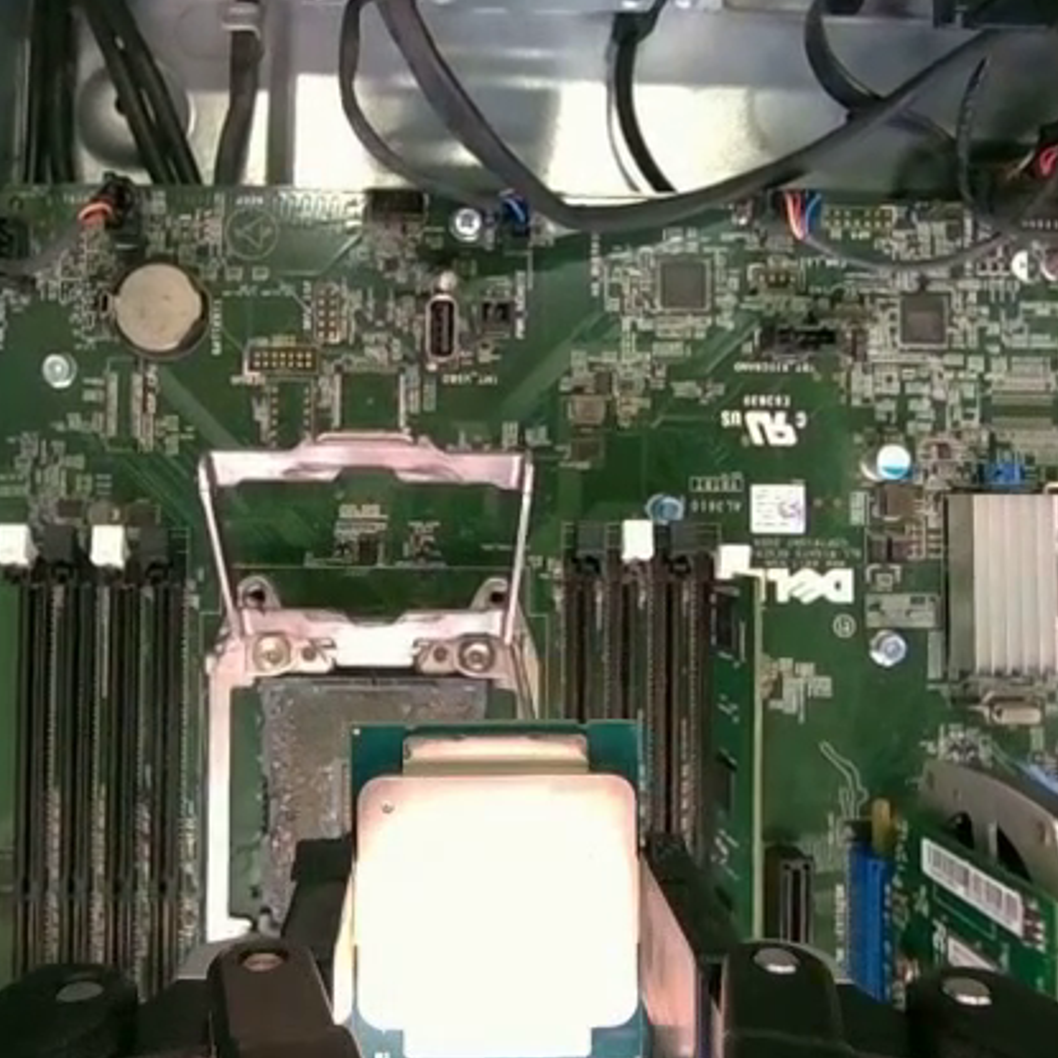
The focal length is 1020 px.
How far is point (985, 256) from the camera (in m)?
0.243
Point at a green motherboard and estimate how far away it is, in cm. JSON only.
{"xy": [827, 712], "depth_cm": 23.7}
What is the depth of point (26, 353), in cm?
23.5
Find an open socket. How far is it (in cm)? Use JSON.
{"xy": [304, 758], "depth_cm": 22.8}
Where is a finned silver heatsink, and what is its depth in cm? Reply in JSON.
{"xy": [1054, 582], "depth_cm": 22.7}
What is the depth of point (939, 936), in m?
0.201
